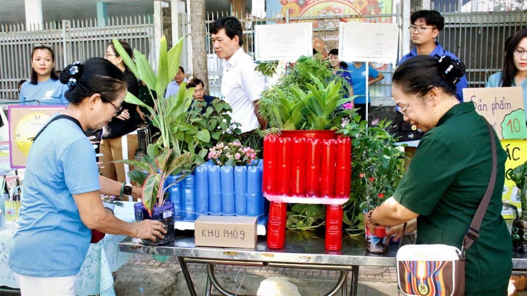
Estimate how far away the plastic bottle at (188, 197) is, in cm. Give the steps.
Edge pixels: (188, 174), (189, 220)
Real size ≈ 24.9 cm
Apparent size = √((189 - 188)² + (220 - 174)²) = 46 px
Focal length ≈ 380 px
Distance = focal length × real size / apparent size = 380 × 24.9 / 46 = 205.7 cm
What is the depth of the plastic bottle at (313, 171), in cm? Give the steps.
Edge pixels: (314, 138), (312, 197)
Real size ≈ 27.8 cm
Apparent size = √((314 - 312)² + (197 - 138)²) = 59 px
Distance = focal length × real size / apparent size = 380 × 27.8 / 59 = 179.1 cm
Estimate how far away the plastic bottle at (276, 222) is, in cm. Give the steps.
Edge pixels: (278, 202), (274, 248)
Real size ≈ 22.3 cm
Apparent size = √((278 - 274)² + (248 - 202)²) = 46 px
Distance = focal length × real size / apparent size = 380 × 22.3 / 46 = 184.2 cm
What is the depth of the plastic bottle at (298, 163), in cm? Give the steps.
Edge pixels: (299, 137), (298, 196)
Real size ≈ 28.2 cm
Apparent size = √((299 - 298)² + (196 - 137)²) = 59 px
Distance = focal length × real size / apparent size = 380 × 28.2 / 59 = 181.6 cm
